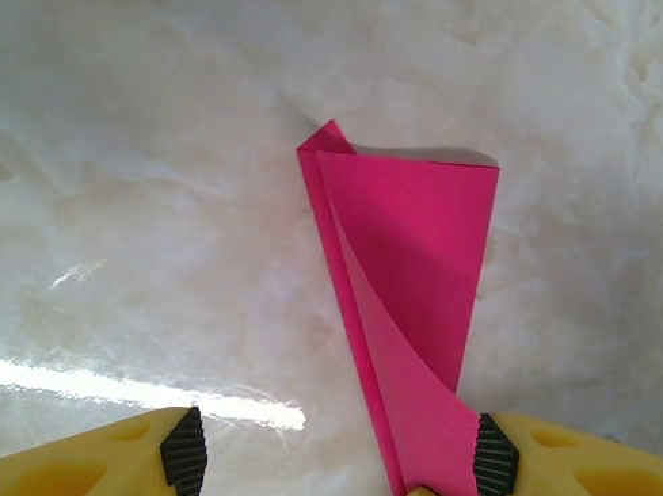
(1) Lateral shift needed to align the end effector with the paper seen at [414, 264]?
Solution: 2.6 centimeters right.
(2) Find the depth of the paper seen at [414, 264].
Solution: 19.1 centimeters.
